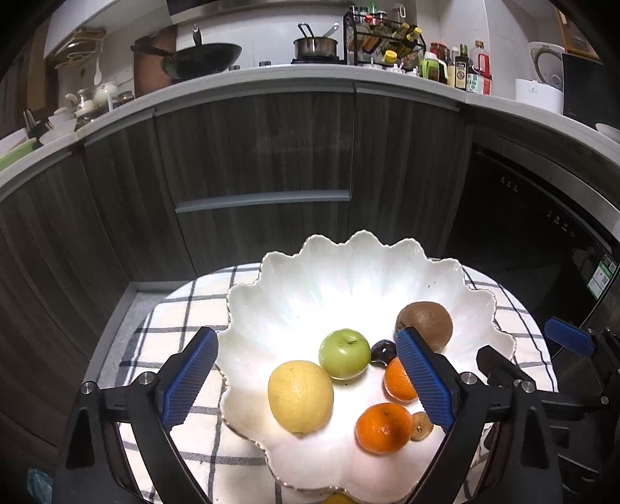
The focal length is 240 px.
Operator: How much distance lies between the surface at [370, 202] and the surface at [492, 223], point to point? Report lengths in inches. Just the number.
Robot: 16.0
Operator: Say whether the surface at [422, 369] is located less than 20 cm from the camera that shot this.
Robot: yep
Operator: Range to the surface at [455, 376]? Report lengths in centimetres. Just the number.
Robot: 6.8
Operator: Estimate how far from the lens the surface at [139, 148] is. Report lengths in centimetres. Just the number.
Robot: 55.5
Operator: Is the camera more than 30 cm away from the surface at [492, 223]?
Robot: yep
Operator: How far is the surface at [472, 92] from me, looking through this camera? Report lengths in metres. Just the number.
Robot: 0.503
